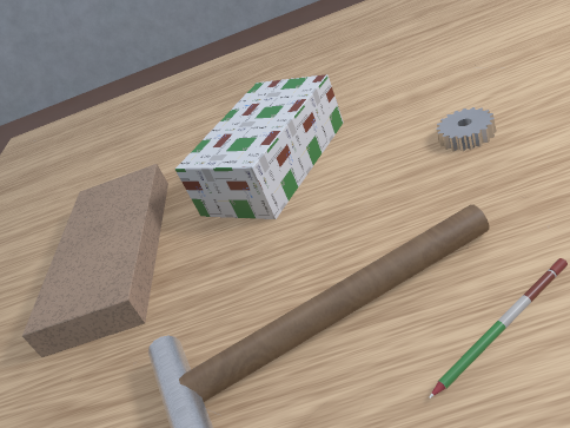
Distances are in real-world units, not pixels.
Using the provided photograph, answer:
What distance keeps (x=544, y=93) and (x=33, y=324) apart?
0.540 metres

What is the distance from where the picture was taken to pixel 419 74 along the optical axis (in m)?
0.721

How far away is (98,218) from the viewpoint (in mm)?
645

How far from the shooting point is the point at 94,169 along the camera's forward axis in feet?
2.769

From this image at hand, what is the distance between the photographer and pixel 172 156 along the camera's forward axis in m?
0.786

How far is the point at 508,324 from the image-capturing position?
1.250 feet

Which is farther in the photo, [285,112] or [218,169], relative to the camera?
[285,112]

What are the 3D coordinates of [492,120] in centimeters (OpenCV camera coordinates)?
(19.9, -8.9, 55.9)

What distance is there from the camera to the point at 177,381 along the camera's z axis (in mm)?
415

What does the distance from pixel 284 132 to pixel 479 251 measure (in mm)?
234

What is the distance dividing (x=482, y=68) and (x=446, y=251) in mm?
323

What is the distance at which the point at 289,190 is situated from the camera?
598mm

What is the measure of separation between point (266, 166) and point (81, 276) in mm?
206

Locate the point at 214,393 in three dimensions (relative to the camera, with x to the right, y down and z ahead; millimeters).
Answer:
(-50, 128, 416)

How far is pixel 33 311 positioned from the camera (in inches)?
21.35
